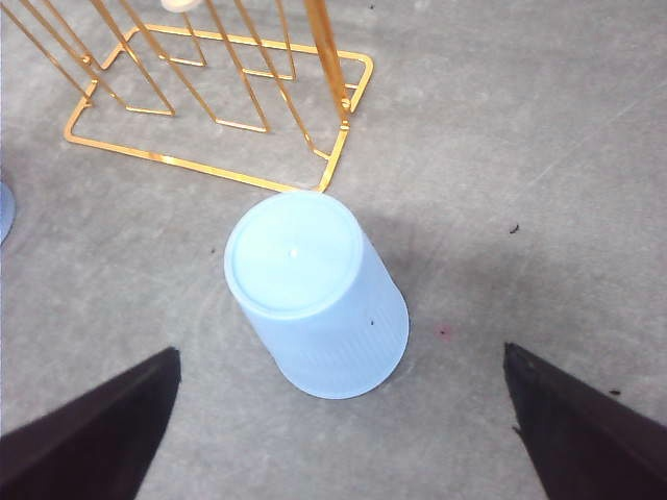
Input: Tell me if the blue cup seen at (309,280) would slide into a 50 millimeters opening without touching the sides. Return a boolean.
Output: false
